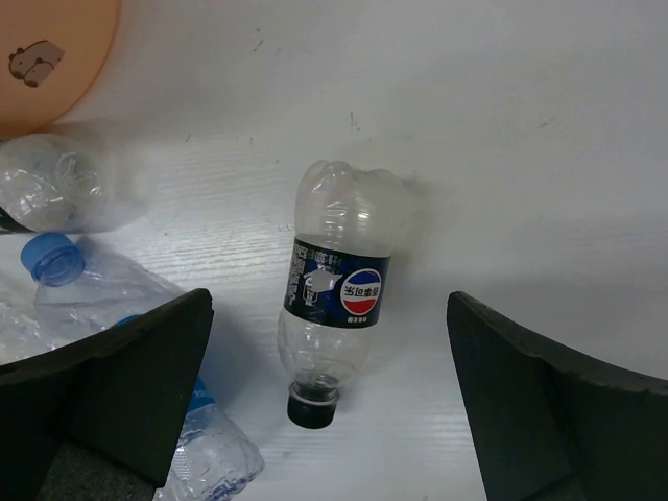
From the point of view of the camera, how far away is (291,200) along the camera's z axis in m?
0.28

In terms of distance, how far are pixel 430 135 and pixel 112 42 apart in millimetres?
236

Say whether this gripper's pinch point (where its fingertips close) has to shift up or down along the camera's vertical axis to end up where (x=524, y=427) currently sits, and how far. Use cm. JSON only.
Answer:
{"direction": "down", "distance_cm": 1.9}

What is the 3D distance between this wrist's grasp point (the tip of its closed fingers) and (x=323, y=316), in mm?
74

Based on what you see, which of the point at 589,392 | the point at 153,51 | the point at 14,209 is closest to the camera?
the point at 589,392

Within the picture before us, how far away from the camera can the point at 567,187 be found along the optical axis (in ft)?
0.84

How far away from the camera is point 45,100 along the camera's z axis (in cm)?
26.9

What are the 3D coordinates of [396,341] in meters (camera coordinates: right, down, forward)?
(0.034, 0.062, 0.267)

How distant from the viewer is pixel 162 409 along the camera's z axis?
0.363ft

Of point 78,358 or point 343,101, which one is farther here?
point 343,101

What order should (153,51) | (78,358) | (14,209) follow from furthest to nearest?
1. (153,51)
2. (14,209)
3. (78,358)

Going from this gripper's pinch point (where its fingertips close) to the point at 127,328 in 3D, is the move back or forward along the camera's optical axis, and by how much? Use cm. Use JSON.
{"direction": "back", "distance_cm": 4.5}

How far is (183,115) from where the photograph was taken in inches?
11.32

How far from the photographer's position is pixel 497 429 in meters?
0.10

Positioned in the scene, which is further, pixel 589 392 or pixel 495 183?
pixel 495 183

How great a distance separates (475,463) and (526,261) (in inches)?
5.26

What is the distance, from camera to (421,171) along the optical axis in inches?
10.50

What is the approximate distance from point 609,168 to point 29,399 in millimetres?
295

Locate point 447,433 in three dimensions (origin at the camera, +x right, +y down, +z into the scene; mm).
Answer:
(67, 120, 263)

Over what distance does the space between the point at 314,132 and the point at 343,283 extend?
114 mm

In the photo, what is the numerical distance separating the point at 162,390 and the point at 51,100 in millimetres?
259

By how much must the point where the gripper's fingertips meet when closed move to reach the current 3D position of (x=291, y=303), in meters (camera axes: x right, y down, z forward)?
(-0.023, 0.012, 0.080)

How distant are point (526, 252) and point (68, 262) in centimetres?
30.3

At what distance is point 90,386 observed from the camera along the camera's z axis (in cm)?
8.0

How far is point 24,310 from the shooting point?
301 mm

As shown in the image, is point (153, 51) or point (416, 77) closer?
point (416, 77)

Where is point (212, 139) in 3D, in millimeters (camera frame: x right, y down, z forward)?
(-91, -75, 285)
